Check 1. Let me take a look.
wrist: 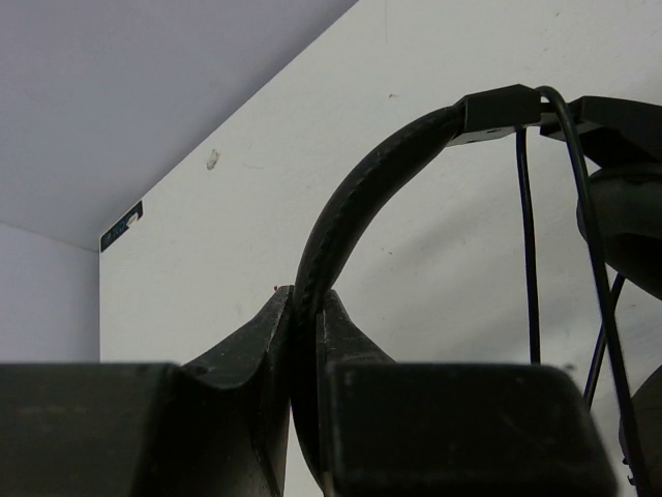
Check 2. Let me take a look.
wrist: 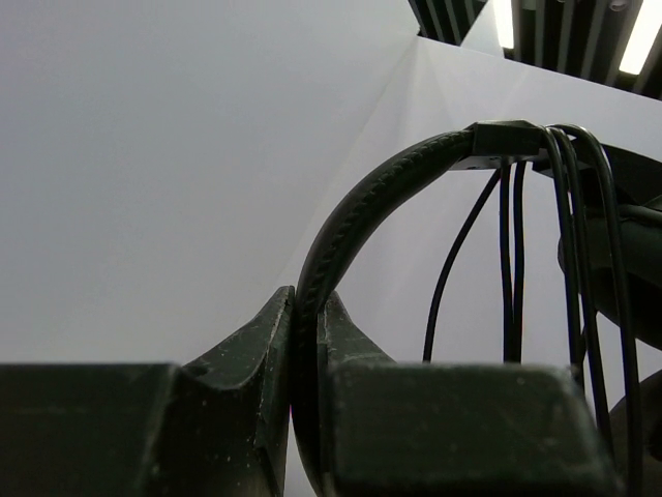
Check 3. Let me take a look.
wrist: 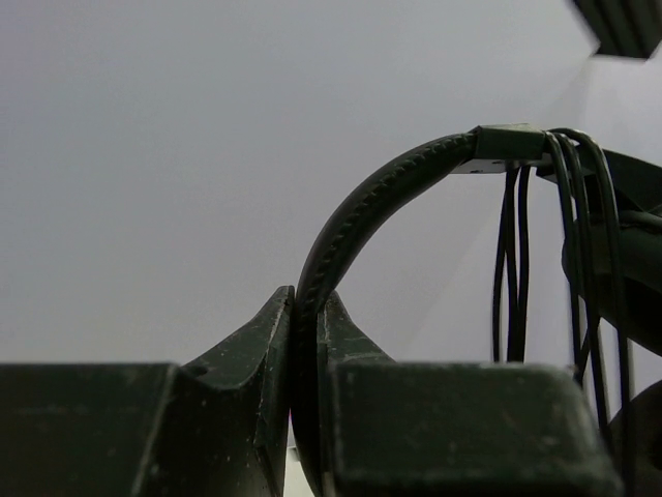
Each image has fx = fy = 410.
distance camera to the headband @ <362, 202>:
124 mm
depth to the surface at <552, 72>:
768 mm
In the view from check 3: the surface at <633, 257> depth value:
148 mm
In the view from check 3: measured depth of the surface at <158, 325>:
561 mm
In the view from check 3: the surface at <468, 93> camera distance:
685 mm
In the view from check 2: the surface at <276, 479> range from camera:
84 mm
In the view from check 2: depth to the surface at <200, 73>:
561 mm
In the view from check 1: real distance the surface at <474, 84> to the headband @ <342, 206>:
309 mm
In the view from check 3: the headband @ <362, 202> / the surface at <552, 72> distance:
838 mm
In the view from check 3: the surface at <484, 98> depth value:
705 mm
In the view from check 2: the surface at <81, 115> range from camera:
467 mm
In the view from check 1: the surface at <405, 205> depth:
359 mm
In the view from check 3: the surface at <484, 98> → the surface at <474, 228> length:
257 mm
